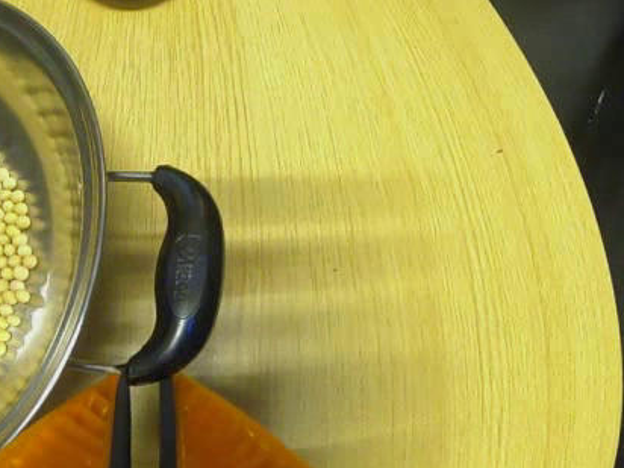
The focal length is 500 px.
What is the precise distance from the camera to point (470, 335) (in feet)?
0.765

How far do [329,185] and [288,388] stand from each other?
0.369 ft

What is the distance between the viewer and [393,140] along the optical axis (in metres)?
0.268

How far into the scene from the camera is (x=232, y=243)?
0.221 metres

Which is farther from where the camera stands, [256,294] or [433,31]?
[433,31]

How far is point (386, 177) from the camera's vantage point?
0.256 metres

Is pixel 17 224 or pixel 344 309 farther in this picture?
pixel 344 309

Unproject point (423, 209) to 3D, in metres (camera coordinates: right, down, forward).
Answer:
(0.060, -0.013, 0.254)

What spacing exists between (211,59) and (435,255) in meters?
0.176

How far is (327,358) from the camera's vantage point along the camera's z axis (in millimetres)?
211

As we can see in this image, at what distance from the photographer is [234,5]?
285 millimetres

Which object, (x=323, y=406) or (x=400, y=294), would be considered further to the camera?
(x=400, y=294)

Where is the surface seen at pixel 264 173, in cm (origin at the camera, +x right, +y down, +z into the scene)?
(-2.3, -3.4, 24.0)

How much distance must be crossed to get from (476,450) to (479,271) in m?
0.103

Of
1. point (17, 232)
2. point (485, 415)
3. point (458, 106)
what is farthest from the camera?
point (458, 106)

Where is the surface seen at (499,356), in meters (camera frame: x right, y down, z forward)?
(0.102, 0.071, 0.233)

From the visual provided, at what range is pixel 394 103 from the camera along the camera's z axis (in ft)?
0.915

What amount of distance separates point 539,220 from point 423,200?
8.4 centimetres

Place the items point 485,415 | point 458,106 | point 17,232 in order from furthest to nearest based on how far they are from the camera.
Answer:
point 458,106 → point 485,415 → point 17,232

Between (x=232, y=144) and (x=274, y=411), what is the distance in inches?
5.82

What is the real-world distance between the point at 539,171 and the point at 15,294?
30.4 cm

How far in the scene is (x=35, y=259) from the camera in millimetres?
180

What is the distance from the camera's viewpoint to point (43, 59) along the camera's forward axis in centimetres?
14.9
